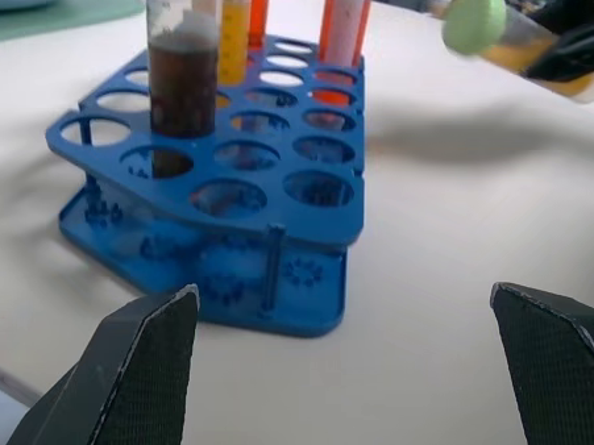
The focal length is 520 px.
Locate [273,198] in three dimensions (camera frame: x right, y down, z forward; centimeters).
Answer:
(-0.9, -0.9, 19.8)

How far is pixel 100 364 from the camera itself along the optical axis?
0.068 meters

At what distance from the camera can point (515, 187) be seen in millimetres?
324

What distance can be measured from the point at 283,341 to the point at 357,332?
0.030 meters

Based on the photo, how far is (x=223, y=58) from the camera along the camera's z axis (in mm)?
279

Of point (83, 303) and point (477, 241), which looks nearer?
point (83, 303)

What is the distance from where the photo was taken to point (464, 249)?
260 millimetres

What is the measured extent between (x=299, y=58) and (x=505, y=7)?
0.414 feet

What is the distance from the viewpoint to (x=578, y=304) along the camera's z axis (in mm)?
82

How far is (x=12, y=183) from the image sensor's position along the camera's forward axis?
260 mm

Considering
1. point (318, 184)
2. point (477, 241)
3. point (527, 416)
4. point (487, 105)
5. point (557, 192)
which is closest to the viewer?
point (527, 416)

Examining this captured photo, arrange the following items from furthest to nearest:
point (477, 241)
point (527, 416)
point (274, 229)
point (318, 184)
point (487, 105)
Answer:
point (487, 105), point (477, 241), point (318, 184), point (274, 229), point (527, 416)

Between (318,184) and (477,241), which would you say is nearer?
(318,184)

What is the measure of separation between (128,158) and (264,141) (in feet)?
0.192

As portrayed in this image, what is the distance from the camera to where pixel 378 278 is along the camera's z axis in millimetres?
233

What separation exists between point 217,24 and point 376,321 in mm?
134

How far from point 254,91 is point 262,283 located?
12.6cm

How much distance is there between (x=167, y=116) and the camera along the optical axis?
0.221 m

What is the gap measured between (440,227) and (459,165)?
8.1 centimetres

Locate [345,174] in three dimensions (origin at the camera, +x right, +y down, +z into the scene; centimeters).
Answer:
(2.0, -1.9, 21.6)

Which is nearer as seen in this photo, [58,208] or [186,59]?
[186,59]

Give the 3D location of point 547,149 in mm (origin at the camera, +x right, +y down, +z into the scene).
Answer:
(182, -53, 382)

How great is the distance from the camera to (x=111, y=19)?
0.538m
